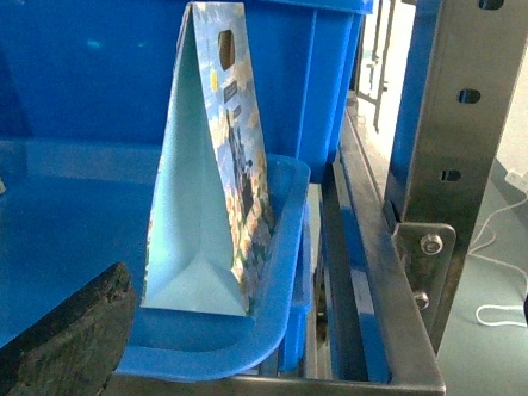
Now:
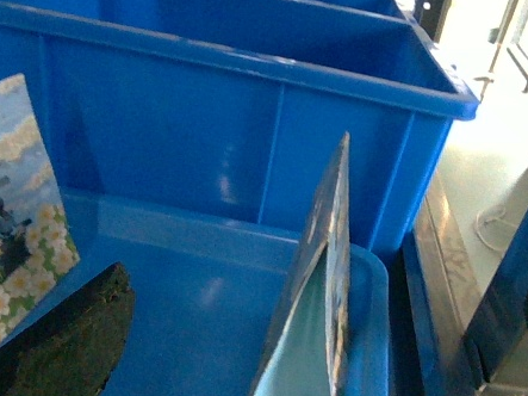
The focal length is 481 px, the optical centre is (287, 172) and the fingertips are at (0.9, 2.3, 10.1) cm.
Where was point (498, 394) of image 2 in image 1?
[412, 234]
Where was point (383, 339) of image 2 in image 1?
[301, 205]
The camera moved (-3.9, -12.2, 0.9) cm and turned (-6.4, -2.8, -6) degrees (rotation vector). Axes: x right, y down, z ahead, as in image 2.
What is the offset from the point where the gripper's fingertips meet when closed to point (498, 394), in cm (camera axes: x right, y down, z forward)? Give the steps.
Same point in image 1: (412, 234)
Lens distortion: small
Corrected for the turn = (412, 234) rotated by (6.4, 2.8, 6) degrees = (432, 194)
Parallax in y = 194 - 394 = -200 px
Pixels from centre = 194 - 172 = 22 px
Depth = (focal length · move down - pixels from centre · move ahead) / parallax = (481 · (-12.2) - 22 · 0.9) / (-200) = (-5868.2 - 19.8) / (-200) = -5888 / (-200) = 29.4 cm
Right of the camera ≈ 13.0 cm
Down from the camera ≈ 13.7 cm
From the fingertips = (right, down, depth) - fingertips = (13.0, 13.7, 29.4) - (0.9, 2.3, 10.1) = (12.1, 11.4, 19.3) cm
Between the fingers? no
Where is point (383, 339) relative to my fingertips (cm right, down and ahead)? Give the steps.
Same point in image 1: (301, 205)
Lens distortion: small
Corrected for the turn = (301, 205) rotated by (6.4, 2.8, 6) degrees = (324, 154)
Parallax in y = 154 - 339 = -185 px
Pixels from centre = 154 - 172 = -18 px
Depth = (focal length · move down - pixels from centre · move ahead) / parallax = (481 · (-12.2) - (-18) · 0.9) / (-185) = (-5868.2 - (-16.2)) / (-185) = -5852 / (-185) = 31.6 cm
Right of the camera = (x - centre x) · depth / focal length = (383 - 287) · 31.6 / 481 = 6.3 cm
Down from the camera = (y - centre y) · depth / focal length = (339 - 172) · 31.6 / 481 = 11.0 cm
From the fingertips = (right, down, depth) - fingertips = (6.3, 11.0, 31.6) - (0.9, 2.3, 10.1) = (5.4, 8.7, 21.5) cm
Between the fingers? no
